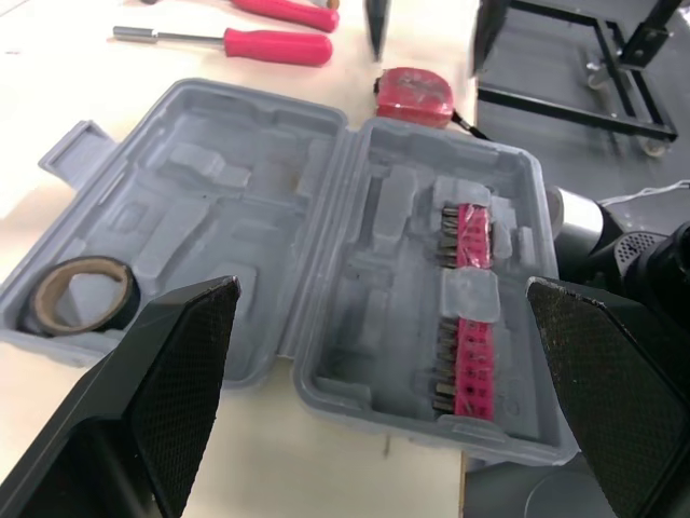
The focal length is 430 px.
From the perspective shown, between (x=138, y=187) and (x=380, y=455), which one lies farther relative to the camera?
(x=138, y=187)

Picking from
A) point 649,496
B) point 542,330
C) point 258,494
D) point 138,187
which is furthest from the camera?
point 138,187

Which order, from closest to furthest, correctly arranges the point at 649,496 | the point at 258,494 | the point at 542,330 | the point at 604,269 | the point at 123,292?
1. the point at 649,496
2. the point at 542,330
3. the point at 258,494
4. the point at 123,292
5. the point at 604,269

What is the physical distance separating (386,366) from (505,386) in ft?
0.181

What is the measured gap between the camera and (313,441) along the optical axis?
17.1 centimetres

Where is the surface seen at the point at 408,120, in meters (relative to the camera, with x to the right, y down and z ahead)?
(0.046, -0.101, 0.316)

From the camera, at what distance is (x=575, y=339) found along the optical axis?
0.270ft

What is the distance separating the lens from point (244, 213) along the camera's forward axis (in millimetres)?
236

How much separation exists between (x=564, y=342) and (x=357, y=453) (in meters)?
0.112

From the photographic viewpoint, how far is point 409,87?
1.053 ft

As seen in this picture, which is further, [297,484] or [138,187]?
[138,187]

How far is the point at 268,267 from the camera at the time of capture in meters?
0.215

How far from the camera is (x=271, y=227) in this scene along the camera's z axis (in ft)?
0.760

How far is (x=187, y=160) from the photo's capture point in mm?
247

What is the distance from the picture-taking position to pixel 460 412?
6.84 inches

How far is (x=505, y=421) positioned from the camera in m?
0.182

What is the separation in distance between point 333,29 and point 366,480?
37.9cm

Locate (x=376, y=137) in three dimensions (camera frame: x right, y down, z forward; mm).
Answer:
(20, -78, 280)

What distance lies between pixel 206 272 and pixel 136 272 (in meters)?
0.032

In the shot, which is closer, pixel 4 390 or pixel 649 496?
pixel 649 496

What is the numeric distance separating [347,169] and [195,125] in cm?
11.1

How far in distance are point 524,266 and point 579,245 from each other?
14.4cm

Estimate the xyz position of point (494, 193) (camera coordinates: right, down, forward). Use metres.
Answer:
(0.096, -0.040, 0.273)
